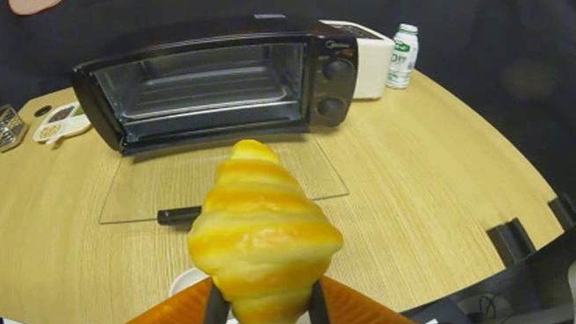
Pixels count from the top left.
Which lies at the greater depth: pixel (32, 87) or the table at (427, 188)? pixel (32, 87)
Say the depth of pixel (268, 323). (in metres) 0.111 metres
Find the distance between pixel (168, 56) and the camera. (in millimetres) 299 millimetres
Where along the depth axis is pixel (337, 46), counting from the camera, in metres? 0.326 metres
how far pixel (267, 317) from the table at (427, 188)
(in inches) 13.3 inches
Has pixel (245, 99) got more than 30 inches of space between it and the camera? nope
